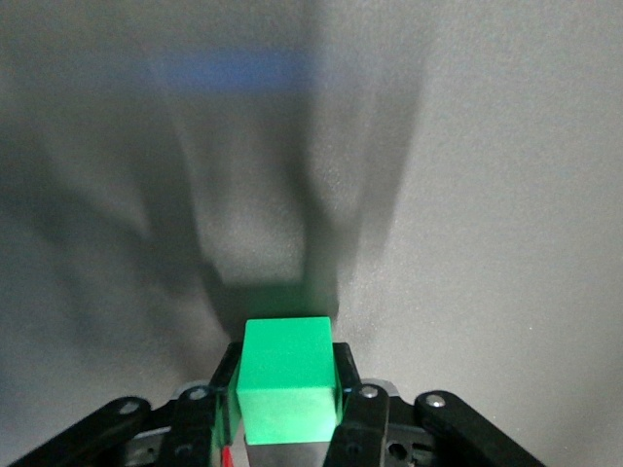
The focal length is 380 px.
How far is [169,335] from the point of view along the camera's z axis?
0.163m

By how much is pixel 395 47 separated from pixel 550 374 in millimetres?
186

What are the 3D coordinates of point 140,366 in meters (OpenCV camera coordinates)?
(-0.080, 0.059, 0.172)

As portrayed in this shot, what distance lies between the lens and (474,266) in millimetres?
155

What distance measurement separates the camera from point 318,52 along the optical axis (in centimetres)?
10.7

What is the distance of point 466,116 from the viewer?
0.396ft

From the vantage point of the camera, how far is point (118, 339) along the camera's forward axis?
0.532ft

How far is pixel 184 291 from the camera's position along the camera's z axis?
0.151 metres

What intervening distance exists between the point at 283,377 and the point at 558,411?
0.184 meters

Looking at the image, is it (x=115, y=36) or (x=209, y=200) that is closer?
(x=115, y=36)

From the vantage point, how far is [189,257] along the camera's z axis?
142 millimetres

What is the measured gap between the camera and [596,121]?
12.4cm

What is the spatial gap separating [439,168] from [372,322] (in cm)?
7.5

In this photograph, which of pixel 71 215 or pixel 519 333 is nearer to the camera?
pixel 71 215

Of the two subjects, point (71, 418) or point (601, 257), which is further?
point (71, 418)

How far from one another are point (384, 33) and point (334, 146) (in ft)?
0.116

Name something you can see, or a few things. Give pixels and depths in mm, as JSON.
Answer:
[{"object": "bright green cube", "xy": [287, 374], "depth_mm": 133}]

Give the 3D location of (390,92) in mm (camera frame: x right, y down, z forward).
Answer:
(23, -44, 115)
